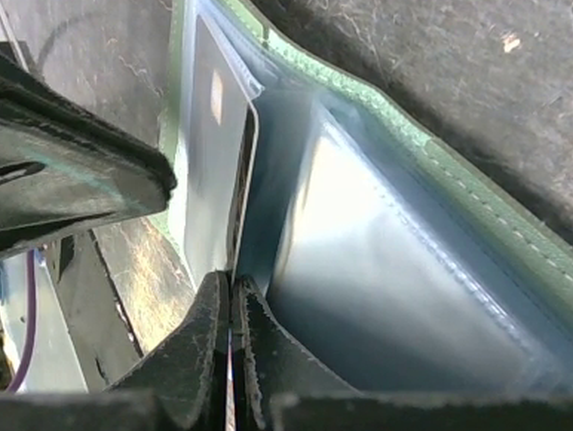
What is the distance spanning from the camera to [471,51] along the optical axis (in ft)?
0.32

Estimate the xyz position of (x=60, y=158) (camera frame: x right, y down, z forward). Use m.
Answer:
(-0.063, -0.016, 0.157)

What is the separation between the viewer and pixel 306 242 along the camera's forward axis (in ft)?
0.38

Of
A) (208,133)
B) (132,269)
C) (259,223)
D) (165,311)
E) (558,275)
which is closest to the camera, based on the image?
(558,275)

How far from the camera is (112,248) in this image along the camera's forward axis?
29.2 cm

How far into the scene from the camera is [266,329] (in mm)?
104

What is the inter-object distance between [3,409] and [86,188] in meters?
0.14

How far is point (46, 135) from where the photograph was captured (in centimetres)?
15.4

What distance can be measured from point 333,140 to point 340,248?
0.02m

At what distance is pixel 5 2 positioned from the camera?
0.43 m

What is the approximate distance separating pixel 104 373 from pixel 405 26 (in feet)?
0.95

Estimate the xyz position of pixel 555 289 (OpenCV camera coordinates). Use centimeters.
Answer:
(3.7, 1.0, 8.3)

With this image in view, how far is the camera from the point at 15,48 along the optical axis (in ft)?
1.37

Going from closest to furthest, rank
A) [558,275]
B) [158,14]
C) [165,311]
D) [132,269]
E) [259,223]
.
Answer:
[558,275]
[259,223]
[158,14]
[165,311]
[132,269]

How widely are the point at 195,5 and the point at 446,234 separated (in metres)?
0.09

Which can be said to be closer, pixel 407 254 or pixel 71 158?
pixel 407 254

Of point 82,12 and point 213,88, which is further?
point 82,12

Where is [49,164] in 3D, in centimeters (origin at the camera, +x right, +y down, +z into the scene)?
(-6.7, -1.4, 15.9)

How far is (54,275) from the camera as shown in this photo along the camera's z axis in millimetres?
396

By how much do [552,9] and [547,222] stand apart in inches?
1.20

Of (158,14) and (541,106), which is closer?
(541,106)

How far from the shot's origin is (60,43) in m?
0.31
